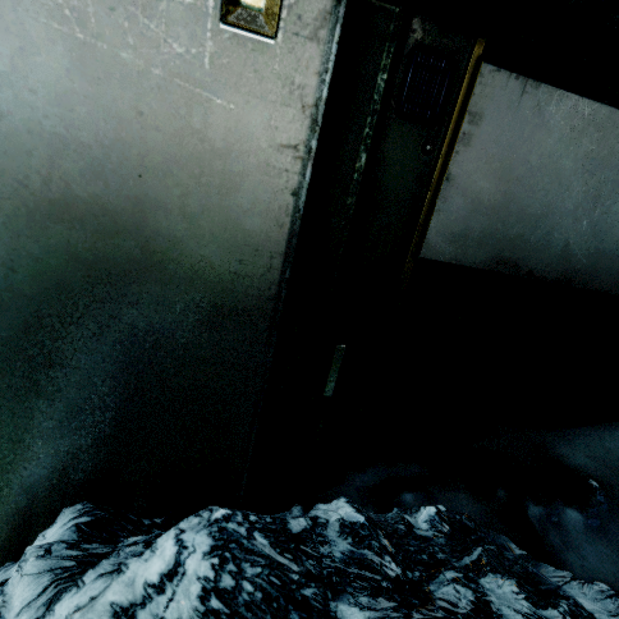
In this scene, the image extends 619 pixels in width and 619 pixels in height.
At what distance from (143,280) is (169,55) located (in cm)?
60

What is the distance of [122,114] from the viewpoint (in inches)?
43.5

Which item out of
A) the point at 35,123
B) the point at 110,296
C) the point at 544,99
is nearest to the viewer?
the point at 35,123

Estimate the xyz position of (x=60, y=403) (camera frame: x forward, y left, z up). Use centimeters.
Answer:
(133, 84, -32)

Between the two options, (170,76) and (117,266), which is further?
(117,266)

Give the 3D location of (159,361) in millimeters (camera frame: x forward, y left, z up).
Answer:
(1354, 509, -181)

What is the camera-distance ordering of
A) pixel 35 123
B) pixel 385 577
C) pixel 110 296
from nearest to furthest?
pixel 385 577, pixel 35 123, pixel 110 296

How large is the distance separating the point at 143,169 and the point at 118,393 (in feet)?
2.39

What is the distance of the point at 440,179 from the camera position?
1.35 m

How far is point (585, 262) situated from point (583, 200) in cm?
24

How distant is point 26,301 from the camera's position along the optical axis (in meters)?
1.20

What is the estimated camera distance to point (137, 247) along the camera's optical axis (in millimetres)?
1220

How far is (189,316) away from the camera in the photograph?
1.32 meters

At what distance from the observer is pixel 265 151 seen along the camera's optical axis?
121cm

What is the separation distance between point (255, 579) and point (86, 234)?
1008 mm

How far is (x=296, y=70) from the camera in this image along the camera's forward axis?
116cm

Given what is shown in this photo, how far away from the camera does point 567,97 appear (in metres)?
1.35

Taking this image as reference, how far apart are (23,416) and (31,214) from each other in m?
0.67

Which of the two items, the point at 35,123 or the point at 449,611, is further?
the point at 35,123

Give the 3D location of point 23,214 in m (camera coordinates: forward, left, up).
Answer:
(1.13, 0.79, 0.26)

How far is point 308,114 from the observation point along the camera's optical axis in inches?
47.4

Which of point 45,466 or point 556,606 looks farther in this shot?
point 45,466

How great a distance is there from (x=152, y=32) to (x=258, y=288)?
2.33 feet
